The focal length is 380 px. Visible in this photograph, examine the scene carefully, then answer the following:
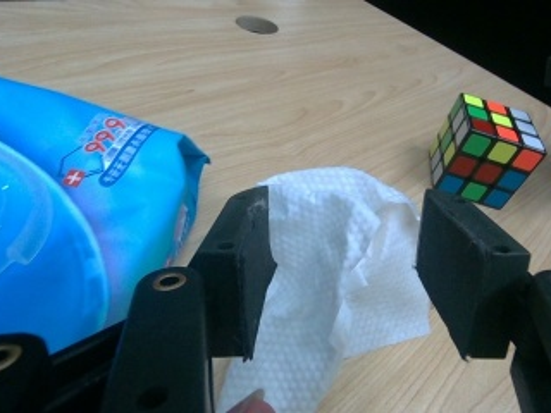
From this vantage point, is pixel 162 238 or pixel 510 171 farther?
pixel 510 171

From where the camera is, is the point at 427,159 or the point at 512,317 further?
the point at 427,159

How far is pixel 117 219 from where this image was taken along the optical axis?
5.53 inches

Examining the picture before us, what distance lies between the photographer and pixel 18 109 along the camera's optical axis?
0.537ft

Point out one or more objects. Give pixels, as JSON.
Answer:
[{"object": "crumpled white tissue", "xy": [334, 250]}]

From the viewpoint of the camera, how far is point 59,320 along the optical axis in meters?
0.115

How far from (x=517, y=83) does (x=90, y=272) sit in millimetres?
640

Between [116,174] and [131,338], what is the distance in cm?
10.5

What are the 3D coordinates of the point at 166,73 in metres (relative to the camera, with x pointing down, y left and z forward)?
(-0.113, 0.092, 0.327)

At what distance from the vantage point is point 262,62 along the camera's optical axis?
372 mm

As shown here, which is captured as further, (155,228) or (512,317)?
(155,228)

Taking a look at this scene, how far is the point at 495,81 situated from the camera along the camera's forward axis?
1.485ft

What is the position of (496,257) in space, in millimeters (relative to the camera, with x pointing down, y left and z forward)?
(10, -43, 68)

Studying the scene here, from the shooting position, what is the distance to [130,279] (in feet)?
0.432

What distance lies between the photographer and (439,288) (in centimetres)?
9.0

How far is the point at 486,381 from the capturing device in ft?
0.572

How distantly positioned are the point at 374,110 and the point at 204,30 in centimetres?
20.1

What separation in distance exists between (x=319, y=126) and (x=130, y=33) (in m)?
0.207
